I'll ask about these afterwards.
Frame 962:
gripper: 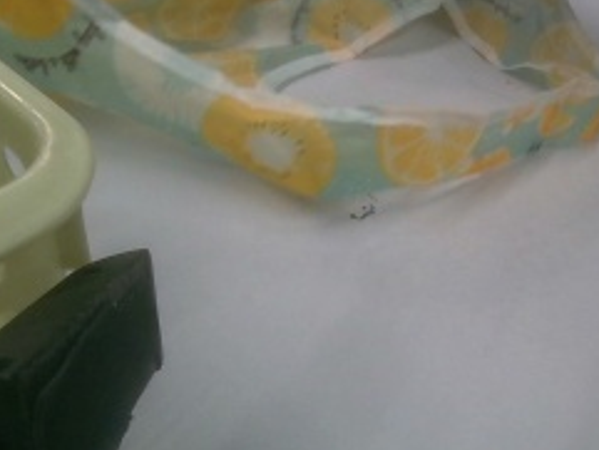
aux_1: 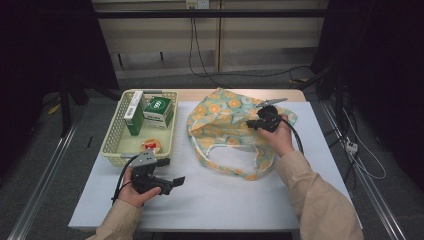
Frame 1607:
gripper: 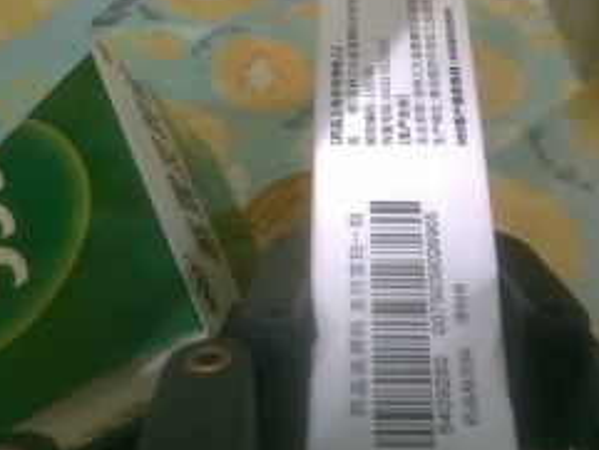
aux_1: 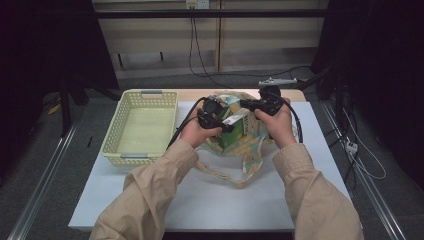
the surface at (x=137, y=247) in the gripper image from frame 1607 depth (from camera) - 0.111 metres
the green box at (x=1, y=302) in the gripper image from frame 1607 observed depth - 0.113 metres
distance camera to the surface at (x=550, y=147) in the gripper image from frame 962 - 0.255 metres
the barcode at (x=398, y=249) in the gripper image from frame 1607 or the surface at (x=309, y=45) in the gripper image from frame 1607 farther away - the surface at (x=309, y=45) in the gripper image from frame 1607
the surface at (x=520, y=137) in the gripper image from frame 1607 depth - 0.253 metres
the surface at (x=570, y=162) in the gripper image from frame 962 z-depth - 0.255 metres
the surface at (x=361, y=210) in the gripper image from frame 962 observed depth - 0.209 metres
